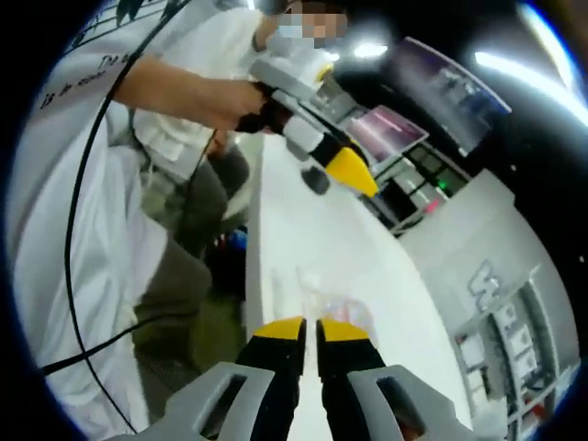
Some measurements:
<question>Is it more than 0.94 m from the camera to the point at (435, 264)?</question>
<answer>yes</answer>
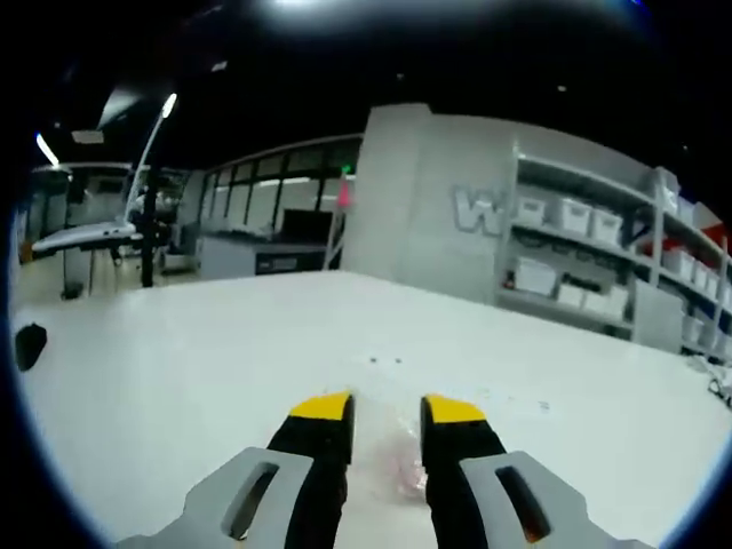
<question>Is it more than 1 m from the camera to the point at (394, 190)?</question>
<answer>yes</answer>
